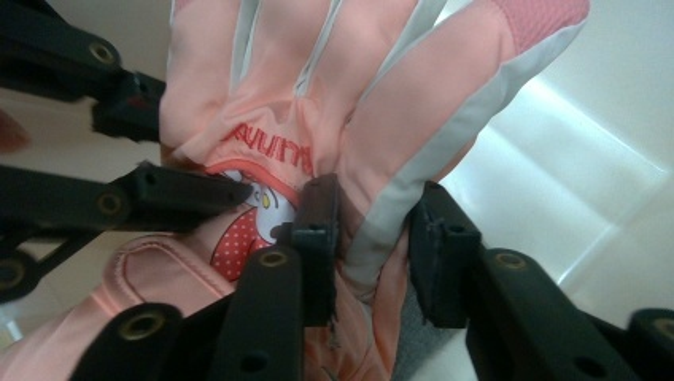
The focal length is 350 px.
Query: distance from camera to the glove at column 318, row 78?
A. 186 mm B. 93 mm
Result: B. 93 mm
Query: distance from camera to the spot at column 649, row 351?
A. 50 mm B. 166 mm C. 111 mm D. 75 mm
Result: A. 50 mm
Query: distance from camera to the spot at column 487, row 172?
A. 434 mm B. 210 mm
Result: B. 210 mm
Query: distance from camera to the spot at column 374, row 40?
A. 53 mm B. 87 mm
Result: B. 87 mm
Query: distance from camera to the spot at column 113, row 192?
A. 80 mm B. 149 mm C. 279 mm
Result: A. 80 mm
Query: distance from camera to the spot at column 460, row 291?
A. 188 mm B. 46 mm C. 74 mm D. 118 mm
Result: C. 74 mm
